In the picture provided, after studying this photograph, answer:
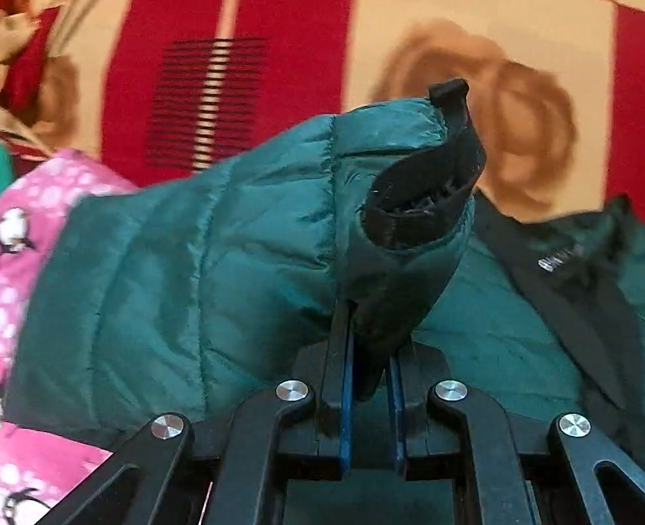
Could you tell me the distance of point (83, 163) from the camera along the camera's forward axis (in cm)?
35.2

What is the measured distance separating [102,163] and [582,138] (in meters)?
0.496

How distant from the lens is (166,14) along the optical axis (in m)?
0.350

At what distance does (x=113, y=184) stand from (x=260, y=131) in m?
0.159

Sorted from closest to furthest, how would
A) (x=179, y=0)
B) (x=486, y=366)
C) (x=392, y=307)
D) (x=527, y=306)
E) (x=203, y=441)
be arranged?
(x=203, y=441), (x=392, y=307), (x=486, y=366), (x=527, y=306), (x=179, y=0)

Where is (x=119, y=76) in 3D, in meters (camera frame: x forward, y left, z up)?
(0.365, 0.227, 0.193)

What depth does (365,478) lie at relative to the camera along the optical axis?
189mm

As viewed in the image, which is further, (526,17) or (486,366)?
(526,17)

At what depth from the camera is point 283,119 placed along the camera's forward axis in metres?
0.356

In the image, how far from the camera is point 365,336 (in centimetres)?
9.8

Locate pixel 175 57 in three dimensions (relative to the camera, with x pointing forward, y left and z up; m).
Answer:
(0.359, 0.158, 0.205)

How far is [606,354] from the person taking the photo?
0.238 meters

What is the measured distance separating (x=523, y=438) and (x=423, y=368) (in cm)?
2.8

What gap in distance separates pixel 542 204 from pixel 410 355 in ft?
1.043

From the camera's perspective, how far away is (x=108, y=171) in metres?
0.372

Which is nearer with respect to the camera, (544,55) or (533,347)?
(533,347)

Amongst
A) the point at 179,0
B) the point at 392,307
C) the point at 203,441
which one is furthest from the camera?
the point at 179,0

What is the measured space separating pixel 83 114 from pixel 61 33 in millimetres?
116

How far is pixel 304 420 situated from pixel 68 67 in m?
0.487

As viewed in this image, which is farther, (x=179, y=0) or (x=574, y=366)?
(x=179, y=0)

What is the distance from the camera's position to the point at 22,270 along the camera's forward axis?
281 mm

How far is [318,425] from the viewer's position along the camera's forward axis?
0.073 m

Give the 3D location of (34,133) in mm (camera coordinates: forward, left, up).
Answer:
(365, 341, 136)
